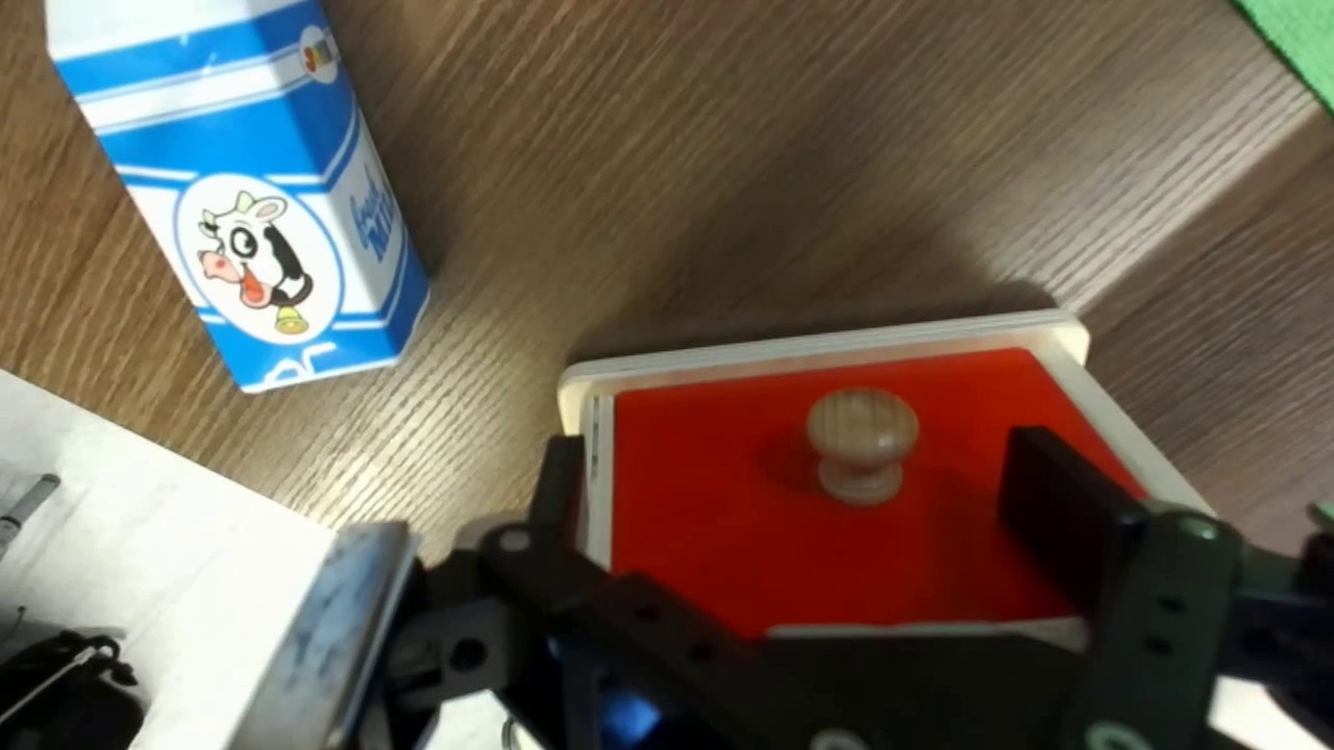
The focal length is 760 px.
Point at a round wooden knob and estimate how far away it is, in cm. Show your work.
Position in the image: (862, 425)
Endpoints: (835, 498), (877, 390)
Span in pixels = √((877 − 835)² + (498 − 390)²) = 116 px
Physical span ≈ 2.5 cm
Depth = focal length × physical span / span in pixels = 760 × 2.5 / 116 = 16.4 cm
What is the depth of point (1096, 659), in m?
0.080
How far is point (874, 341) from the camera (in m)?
0.210
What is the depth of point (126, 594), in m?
1.281
